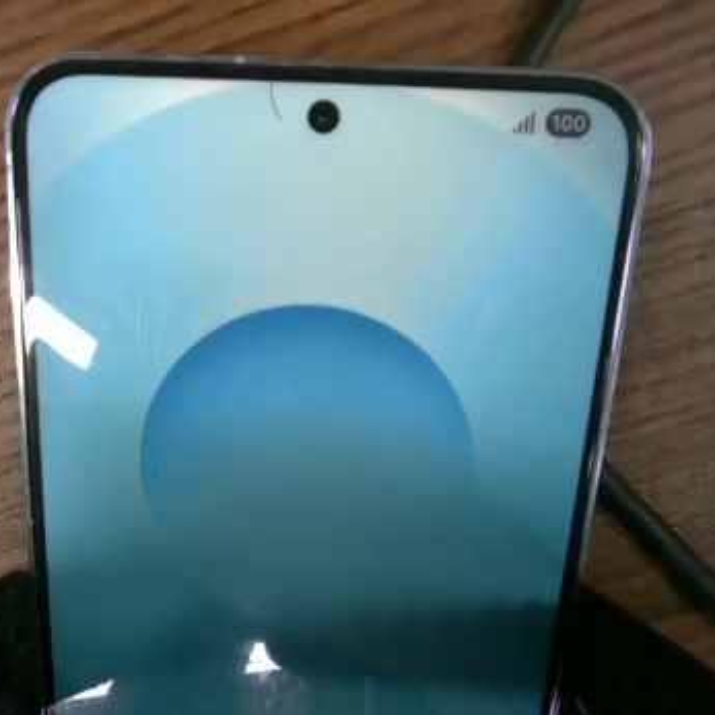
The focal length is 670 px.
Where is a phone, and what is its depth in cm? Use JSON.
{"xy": [324, 240], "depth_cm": 7.3}
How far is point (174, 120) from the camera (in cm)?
7.1
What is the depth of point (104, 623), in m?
0.082
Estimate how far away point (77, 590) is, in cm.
8.1
